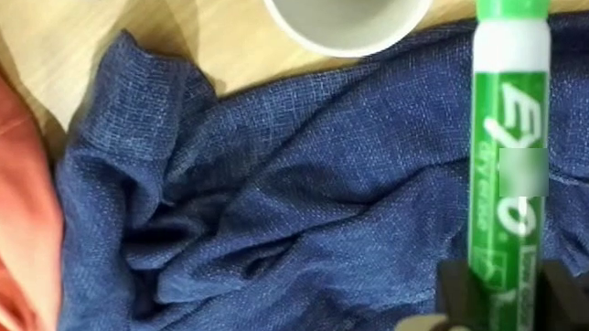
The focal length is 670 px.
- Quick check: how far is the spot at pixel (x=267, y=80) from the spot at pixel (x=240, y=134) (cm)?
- That's roughly 5 cm.
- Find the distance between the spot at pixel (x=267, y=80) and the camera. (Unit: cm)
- I'd say 51 cm.
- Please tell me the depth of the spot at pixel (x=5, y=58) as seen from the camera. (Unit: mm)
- Depth: 499 mm.
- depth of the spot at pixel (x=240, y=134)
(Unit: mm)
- Looks like 534 mm.
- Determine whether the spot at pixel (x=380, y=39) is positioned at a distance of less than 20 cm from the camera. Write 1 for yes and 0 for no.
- 0
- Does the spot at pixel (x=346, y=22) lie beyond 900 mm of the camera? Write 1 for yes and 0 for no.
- 0
